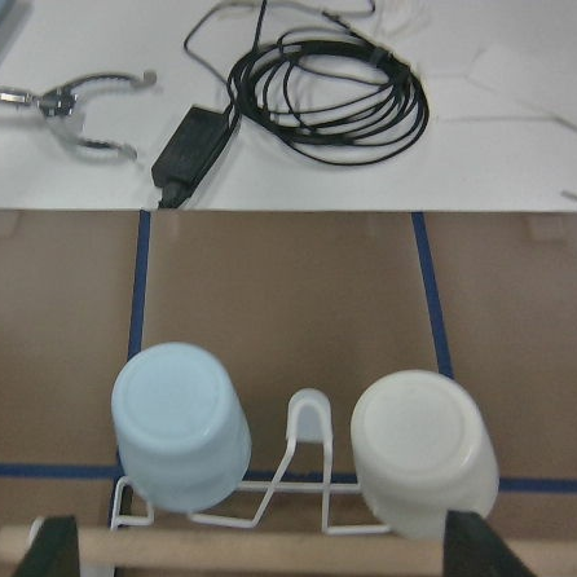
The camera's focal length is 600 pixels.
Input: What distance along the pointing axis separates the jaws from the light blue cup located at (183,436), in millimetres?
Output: It's 130 mm.
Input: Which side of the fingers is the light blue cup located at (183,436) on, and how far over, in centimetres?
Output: 2.7 cm to the left, more or less.
